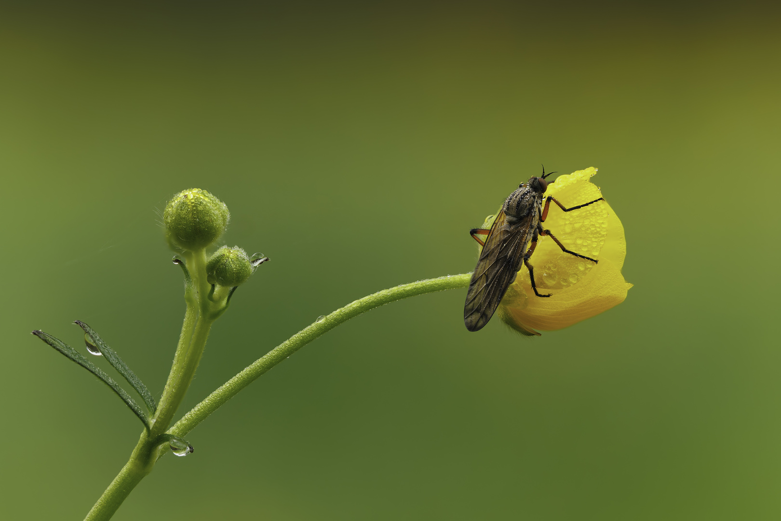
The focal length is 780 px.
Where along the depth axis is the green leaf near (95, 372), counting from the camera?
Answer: 4.7 centimetres
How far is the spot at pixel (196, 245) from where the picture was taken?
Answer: 5.5 centimetres
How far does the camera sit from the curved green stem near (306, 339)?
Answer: 5.3 centimetres
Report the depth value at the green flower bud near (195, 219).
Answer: 5.4 centimetres
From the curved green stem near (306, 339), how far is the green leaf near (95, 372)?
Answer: 1.3 centimetres
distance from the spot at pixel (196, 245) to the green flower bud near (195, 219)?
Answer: 0.2 centimetres
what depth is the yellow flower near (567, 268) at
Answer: 5.8 centimetres
